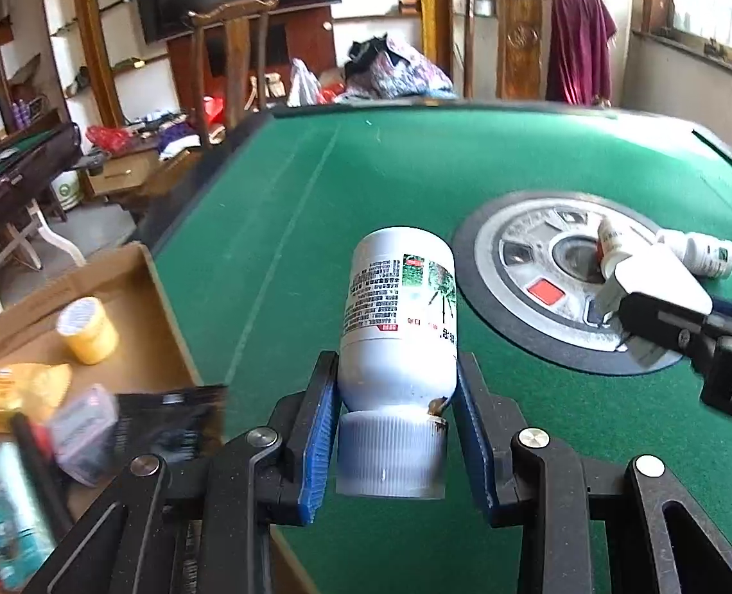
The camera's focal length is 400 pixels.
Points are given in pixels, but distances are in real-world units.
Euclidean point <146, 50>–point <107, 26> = 395 mm
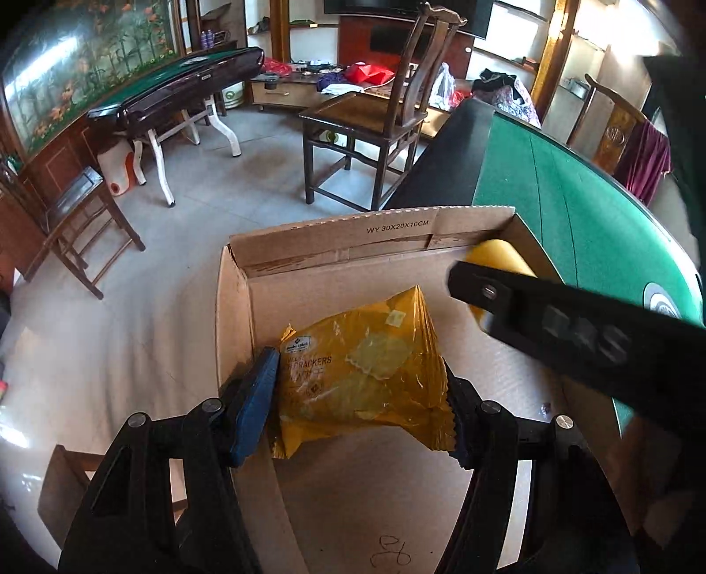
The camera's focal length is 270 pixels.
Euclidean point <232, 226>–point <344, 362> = 1326 mm
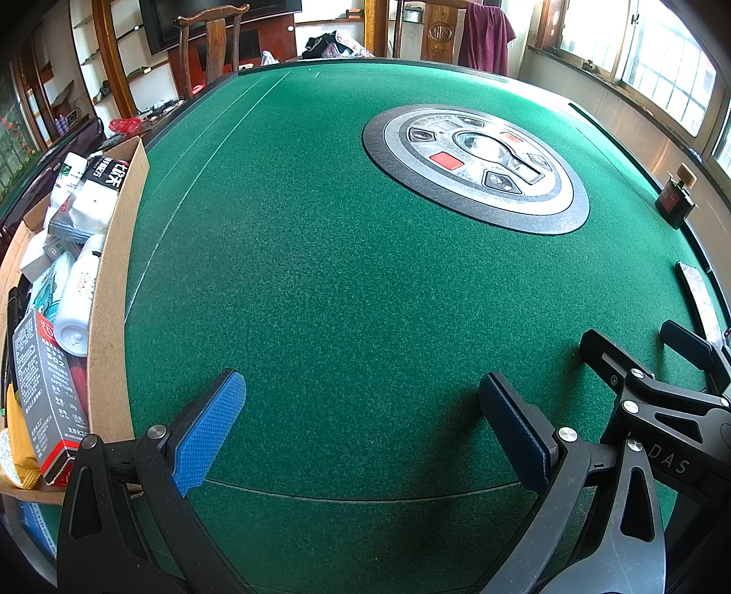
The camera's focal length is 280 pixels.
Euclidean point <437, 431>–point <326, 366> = 53 mm
